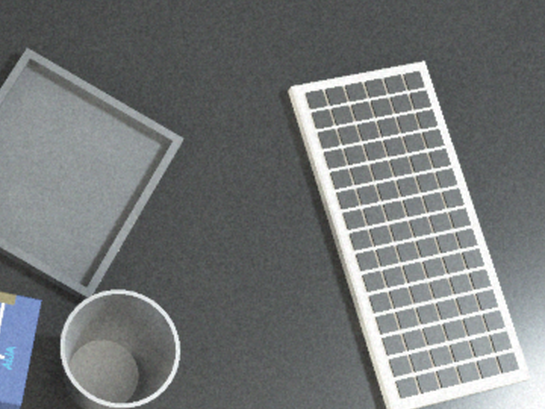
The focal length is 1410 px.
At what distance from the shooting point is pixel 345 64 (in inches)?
51.04

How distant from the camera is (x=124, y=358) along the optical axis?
1149mm

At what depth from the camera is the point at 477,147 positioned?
1.302 m

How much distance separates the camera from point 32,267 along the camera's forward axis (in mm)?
1149
